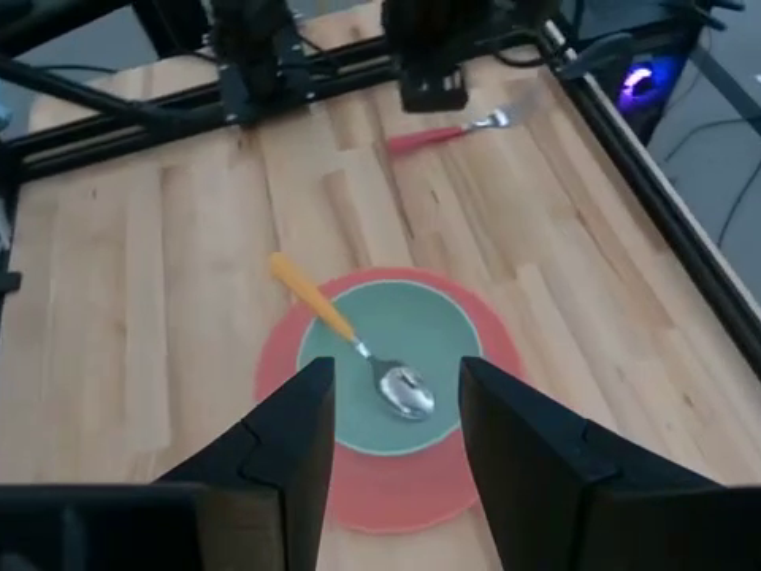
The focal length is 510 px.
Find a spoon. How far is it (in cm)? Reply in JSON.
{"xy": [400, 386], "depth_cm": 45.1}
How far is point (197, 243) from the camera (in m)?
0.598
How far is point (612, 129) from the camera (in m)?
0.590
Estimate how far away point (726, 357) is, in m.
0.458
